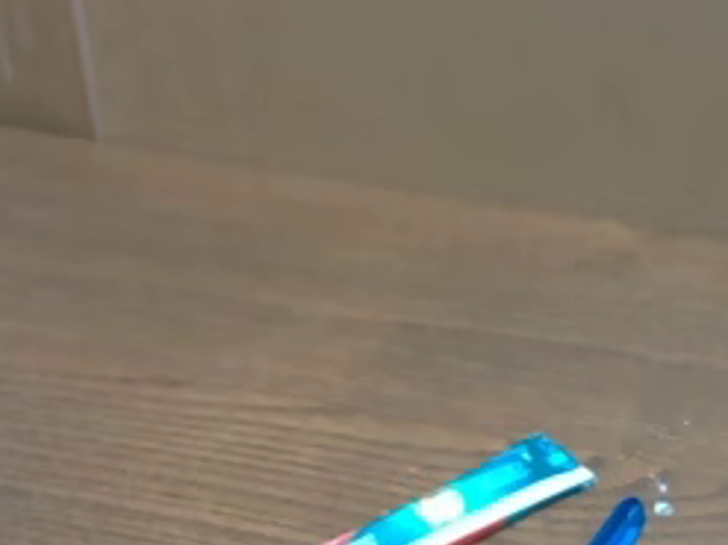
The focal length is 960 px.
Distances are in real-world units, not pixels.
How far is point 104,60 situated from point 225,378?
0.320 metres

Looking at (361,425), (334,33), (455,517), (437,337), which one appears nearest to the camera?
(455,517)

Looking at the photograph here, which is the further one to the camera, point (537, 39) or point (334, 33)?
point (334, 33)

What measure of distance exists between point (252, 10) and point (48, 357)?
0.270 meters

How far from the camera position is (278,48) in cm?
63.8

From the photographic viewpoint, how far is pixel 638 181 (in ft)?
1.926

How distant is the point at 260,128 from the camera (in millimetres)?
669

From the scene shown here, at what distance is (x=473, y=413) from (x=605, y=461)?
0.064m

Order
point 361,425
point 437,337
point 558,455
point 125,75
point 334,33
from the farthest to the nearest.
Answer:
1. point 125,75
2. point 334,33
3. point 437,337
4. point 361,425
5. point 558,455

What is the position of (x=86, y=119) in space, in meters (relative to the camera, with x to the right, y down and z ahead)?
(-0.181, -0.102, 0.716)

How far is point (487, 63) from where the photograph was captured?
0.591 meters

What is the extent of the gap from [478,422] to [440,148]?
0.259m

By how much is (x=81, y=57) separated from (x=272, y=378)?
340 millimetres

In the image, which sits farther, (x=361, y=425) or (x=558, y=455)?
(x=361, y=425)

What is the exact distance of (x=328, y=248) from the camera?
0.570m

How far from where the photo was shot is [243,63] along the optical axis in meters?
0.651

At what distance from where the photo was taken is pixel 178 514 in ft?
1.203

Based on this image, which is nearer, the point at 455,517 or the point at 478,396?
the point at 455,517

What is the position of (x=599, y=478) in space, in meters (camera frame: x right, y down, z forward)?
(0.095, 0.084, 0.375)

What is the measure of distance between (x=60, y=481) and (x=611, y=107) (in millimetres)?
368

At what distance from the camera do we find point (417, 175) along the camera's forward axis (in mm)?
643

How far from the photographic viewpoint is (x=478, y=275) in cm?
53.8

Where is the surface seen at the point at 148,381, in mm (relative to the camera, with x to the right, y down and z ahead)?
(-91, 49, 448)
